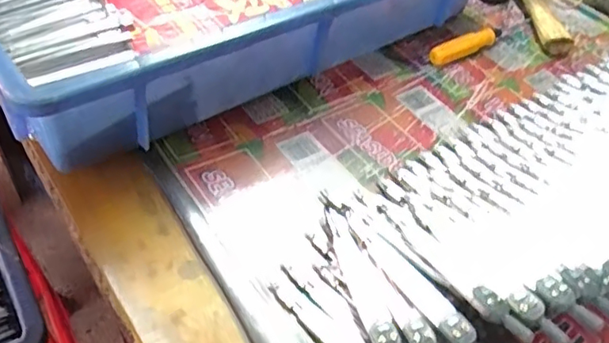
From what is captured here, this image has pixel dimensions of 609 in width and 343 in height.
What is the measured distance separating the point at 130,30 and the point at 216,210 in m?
0.184

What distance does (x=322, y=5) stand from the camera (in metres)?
0.380

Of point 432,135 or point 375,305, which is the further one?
point 432,135

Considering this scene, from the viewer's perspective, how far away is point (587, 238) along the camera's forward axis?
330mm

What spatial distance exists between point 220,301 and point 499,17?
401 mm

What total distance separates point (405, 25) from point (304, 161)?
0.175 m

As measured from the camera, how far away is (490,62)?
1.630ft

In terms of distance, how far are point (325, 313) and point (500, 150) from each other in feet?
0.599

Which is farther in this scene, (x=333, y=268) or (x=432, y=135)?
(x=432, y=135)

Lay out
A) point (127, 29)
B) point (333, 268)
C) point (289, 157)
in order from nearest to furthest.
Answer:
point (333, 268) < point (289, 157) < point (127, 29)

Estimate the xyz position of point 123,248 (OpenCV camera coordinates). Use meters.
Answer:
(-0.107, 0.045, 0.324)

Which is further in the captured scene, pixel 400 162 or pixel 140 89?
pixel 400 162

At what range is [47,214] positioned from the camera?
41.06 inches

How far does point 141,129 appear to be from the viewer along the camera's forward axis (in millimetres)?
357

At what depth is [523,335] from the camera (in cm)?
27.4

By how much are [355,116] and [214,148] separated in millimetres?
113

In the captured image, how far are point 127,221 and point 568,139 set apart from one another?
1.005 feet

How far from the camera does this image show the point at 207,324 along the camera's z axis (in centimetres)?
29.3

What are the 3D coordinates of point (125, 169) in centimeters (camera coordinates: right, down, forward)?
(-11.8, -0.1, 36.3)

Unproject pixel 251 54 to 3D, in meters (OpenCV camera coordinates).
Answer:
(-0.035, -0.078, 0.368)

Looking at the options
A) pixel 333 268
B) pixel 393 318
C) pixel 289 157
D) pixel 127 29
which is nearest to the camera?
pixel 393 318

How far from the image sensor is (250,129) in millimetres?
399

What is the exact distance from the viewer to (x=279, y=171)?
14.85 inches
